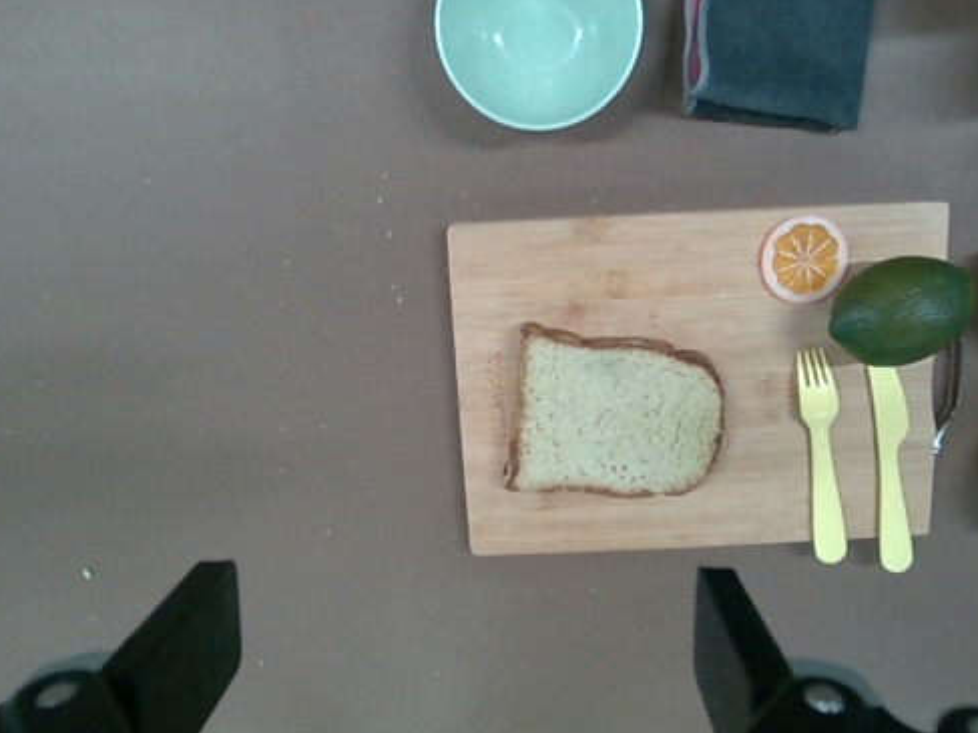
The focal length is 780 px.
Up/down (gripper camera) from the gripper's centerline to the cutting board near (673,278)	Up.
left-right and up-down from the tool axis to the thin orange slice near (804,250)	Right by 20 centimeters; up by 5 centimeters.
remaining fingertip advance to the bread near (621,418)	35 centimeters.
the yellow plastic fork near (816,390) lateral side vs the fingertips	Right.
